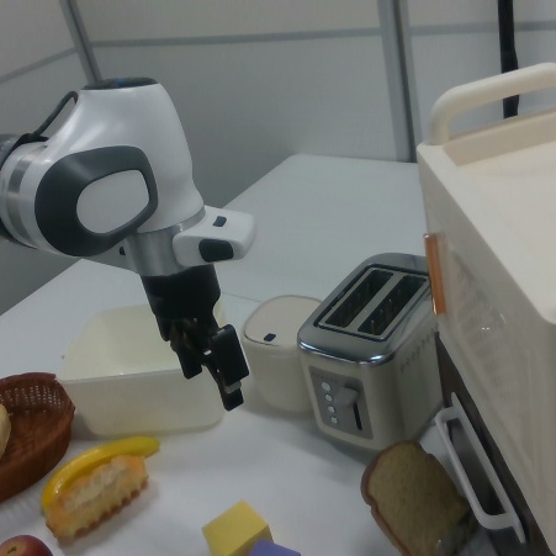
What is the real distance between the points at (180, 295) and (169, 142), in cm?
15.1
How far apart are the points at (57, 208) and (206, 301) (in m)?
0.196
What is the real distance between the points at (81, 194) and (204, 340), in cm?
21.8
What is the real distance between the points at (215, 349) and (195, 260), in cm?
9.1
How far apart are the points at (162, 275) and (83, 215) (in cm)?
15.4
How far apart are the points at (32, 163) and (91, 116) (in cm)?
6.4
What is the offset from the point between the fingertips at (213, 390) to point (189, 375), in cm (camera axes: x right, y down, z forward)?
-3.1, -1.3, 2.9
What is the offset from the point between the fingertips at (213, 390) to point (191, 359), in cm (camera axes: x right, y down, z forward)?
-2.7, -3.2, 2.5
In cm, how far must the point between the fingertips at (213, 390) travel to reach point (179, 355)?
5.7
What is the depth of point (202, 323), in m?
0.754
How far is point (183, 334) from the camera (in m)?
0.774
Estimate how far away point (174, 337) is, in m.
0.811
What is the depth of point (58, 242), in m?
0.620
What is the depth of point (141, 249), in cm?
70.8
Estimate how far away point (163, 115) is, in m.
0.665
